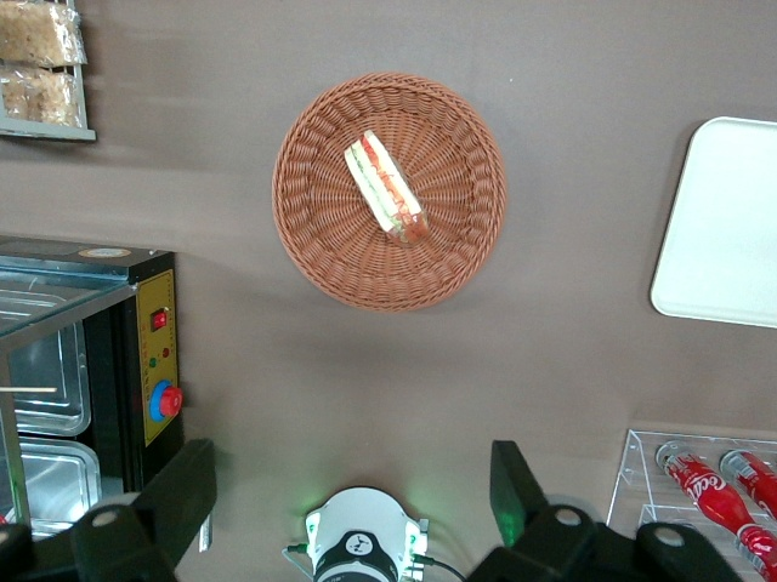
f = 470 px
Q1. Two claims: the sandwich at x=385, y=187 is to the left of the red button at x=159, y=319, or the sandwich at x=385, y=187 is to the right of the red button at x=159, y=319, from the camera's view. Which direction appears in the true claim: right or left?
A1. right

Q2. Taking image rows numbered from the bottom, is the row of the sandwich at x=385, y=187 minus the row of the red button at x=159, y=319 negative or positive?
A2. positive

Q3. If a tracker's offset is estimated x minus true x (rightward positive), and it put the estimate on the sandwich at x=385, y=187 when the truth was the red button at x=159, y=319, is the offset negative or positive?
A3. positive

